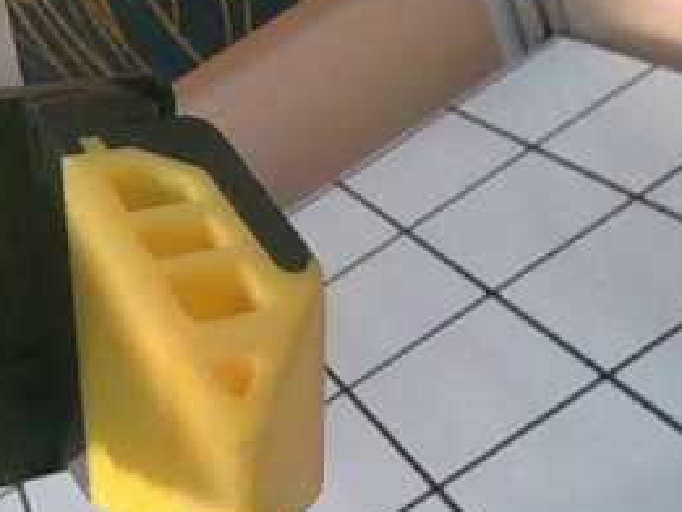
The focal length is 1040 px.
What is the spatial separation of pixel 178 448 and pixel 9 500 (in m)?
0.56

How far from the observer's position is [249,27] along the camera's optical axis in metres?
0.77

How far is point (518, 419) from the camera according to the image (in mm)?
531

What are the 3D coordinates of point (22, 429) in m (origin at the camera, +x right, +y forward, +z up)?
(-0.055, 0.173, -0.030)

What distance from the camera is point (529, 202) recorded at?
26.44 inches

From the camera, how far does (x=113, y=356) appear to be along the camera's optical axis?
0.452 ft

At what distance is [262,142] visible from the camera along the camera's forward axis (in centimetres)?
80.7

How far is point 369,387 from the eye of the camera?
58.9 cm

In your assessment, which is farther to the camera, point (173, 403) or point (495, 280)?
point (495, 280)

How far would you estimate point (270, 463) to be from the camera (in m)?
0.11

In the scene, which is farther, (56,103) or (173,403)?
(56,103)

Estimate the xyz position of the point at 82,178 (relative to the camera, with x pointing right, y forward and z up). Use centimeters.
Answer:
(-3.6, 14.2, 1.1)

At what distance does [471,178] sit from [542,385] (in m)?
0.21

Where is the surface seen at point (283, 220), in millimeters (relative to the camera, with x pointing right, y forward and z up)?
(-8, 143, 5)

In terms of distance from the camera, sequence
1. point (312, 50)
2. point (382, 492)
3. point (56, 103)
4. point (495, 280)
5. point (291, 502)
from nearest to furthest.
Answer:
1. point (291, 502)
2. point (56, 103)
3. point (382, 492)
4. point (495, 280)
5. point (312, 50)

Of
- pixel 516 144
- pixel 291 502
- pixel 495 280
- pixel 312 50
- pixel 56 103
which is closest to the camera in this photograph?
pixel 291 502

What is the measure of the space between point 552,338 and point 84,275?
45.3cm

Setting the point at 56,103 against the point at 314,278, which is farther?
the point at 56,103

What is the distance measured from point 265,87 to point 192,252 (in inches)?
26.42

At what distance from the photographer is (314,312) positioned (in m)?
0.13

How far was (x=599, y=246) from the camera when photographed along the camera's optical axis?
2.010 ft

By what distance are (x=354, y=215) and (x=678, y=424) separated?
29.8 cm

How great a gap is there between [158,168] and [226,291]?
0.99 inches
